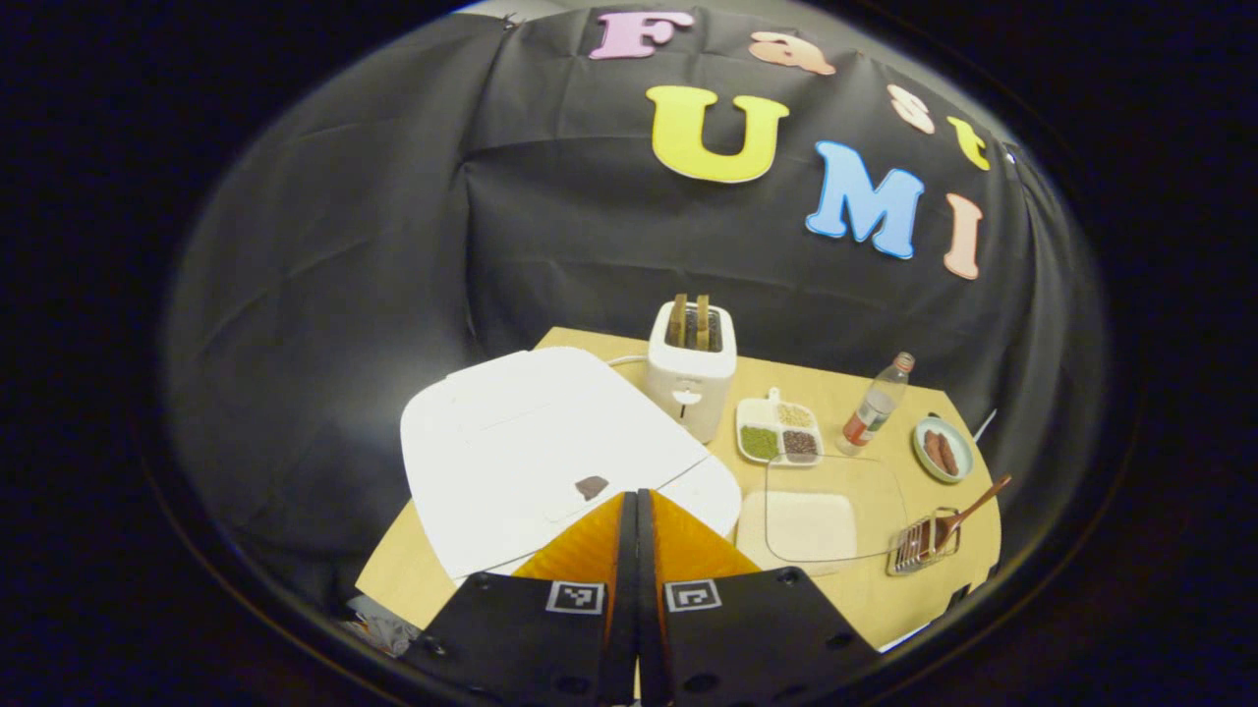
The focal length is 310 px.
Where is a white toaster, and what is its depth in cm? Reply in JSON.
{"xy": [688, 374], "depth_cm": 43.9}
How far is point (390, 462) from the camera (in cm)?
71.3
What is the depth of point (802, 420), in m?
0.56
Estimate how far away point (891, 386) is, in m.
0.39
